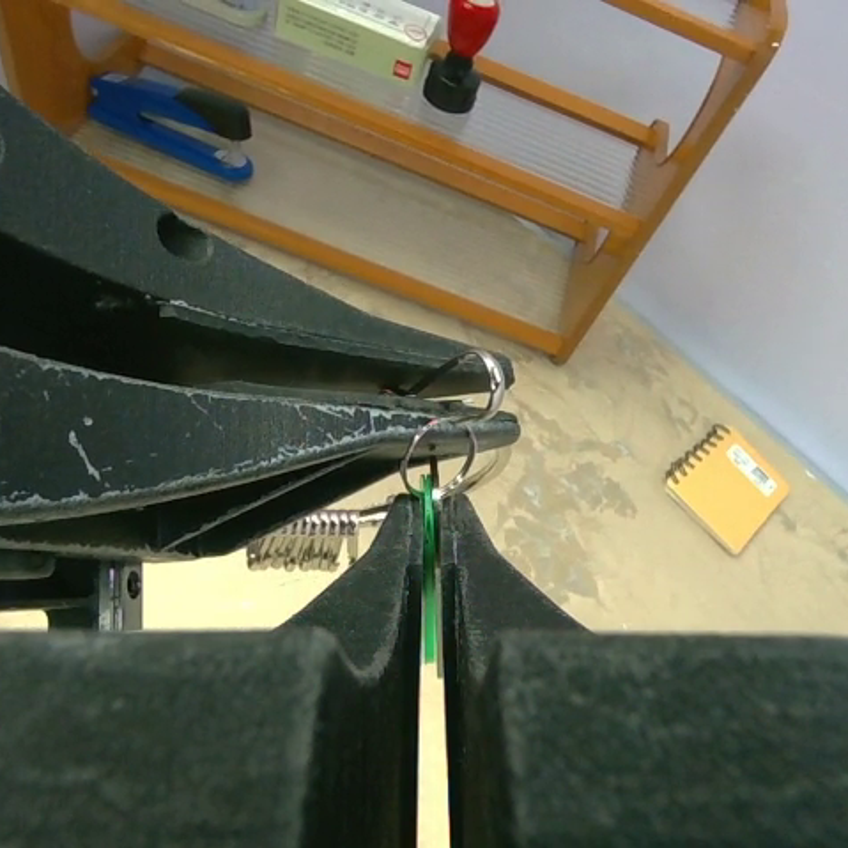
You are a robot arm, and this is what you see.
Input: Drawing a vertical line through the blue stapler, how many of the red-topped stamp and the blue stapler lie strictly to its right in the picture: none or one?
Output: One.
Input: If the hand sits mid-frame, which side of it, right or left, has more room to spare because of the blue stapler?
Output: Right.
